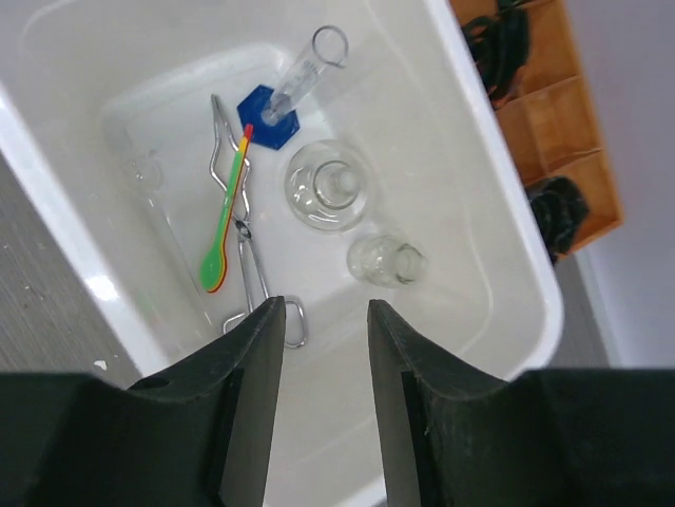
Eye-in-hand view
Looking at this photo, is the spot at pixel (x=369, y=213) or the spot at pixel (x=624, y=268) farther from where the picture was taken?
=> the spot at pixel (x=624, y=268)
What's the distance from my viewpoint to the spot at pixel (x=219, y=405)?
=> 0.066 m
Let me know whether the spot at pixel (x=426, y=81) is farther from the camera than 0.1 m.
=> yes
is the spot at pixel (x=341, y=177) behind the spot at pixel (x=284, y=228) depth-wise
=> no
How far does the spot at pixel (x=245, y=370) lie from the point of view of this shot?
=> 0.082 m
